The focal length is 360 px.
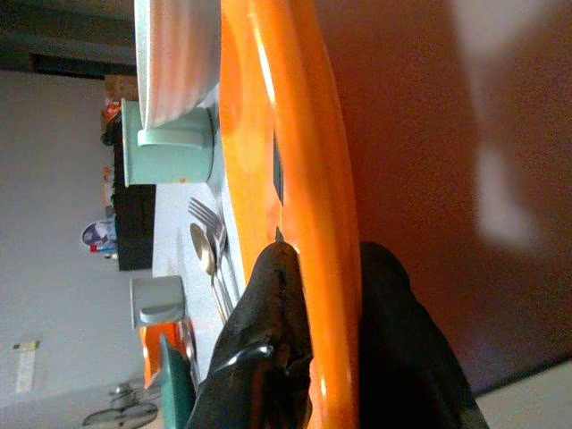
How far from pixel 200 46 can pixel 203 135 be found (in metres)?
0.132

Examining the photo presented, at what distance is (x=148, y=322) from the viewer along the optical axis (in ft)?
1.824

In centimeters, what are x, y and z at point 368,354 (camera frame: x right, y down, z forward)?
(1.4, 2.5, 6.3)

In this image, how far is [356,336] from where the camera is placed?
0.203 feet

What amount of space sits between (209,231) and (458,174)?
30.7cm

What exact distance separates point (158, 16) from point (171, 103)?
0.204 feet

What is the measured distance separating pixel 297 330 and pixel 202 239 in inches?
12.79

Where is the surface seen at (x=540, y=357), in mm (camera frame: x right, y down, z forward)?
(54, 31, 76)

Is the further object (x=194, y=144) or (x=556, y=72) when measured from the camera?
(x=194, y=144)

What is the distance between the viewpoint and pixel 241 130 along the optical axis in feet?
0.610

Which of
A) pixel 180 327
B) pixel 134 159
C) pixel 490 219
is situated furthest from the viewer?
pixel 180 327

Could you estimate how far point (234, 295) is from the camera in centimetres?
32.1

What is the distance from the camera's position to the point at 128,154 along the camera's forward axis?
308 mm

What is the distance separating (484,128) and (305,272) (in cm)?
5.9

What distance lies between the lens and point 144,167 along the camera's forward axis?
0.324 metres

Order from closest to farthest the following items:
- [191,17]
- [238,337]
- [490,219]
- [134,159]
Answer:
[238,337]
[490,219]
[191,17]
[134,159]

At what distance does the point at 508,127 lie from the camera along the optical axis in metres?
0.081

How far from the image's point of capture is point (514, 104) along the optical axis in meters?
0.079

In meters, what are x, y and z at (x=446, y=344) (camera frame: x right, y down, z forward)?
(0.028, 0.024, 0.063)

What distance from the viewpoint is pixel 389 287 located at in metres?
0.069

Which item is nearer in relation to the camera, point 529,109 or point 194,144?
point 529,109

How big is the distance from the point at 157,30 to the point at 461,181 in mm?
165
